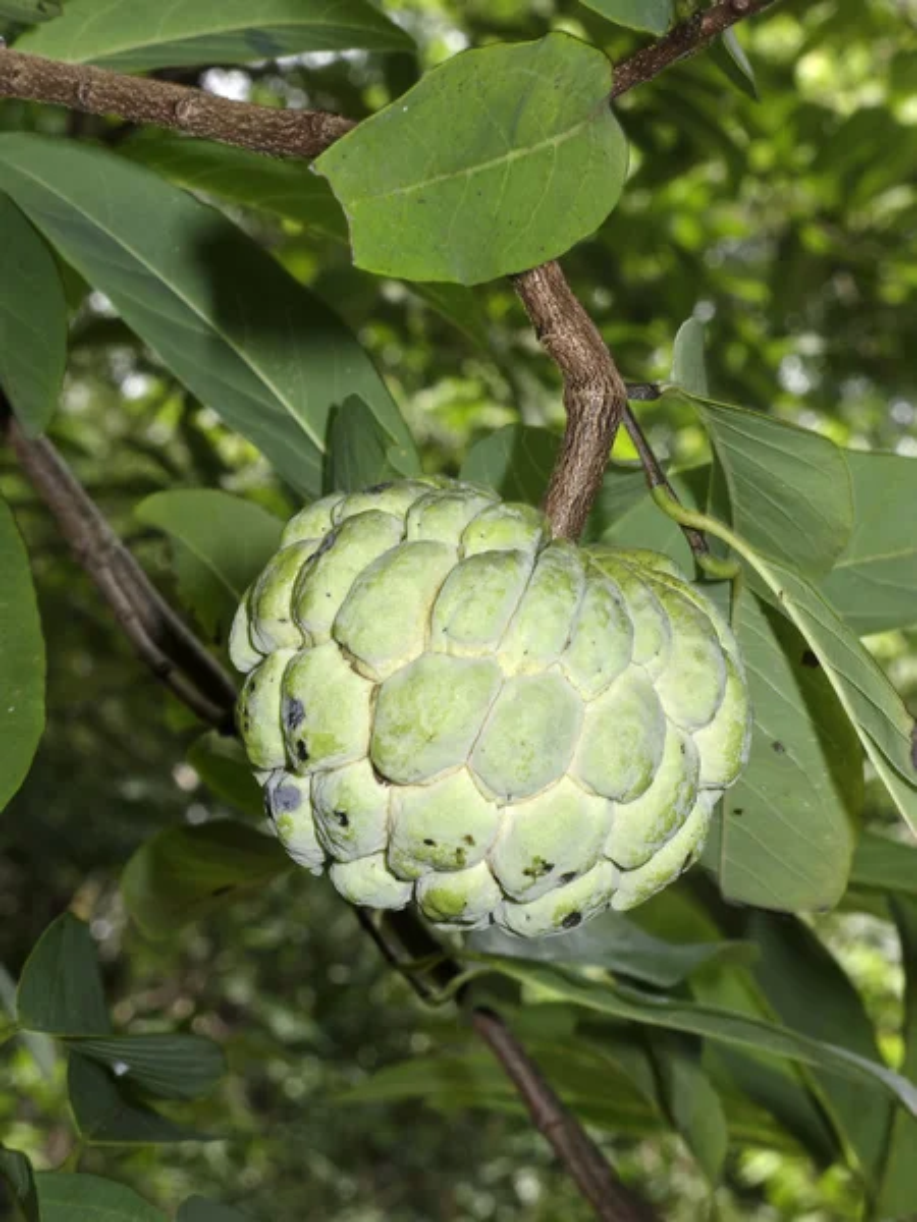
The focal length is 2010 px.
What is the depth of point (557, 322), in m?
0.325
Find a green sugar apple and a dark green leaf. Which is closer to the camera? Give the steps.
Green sugar apple: at (483, 707), depth ≈ 30.5 cm
Dark green leaf: at (791, 776), depth ≈ 37.5 cm
Compare the depths: 30.5 < 37.5
Closer to the camera: green sugar apple
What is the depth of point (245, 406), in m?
0.440
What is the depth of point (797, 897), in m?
0.382
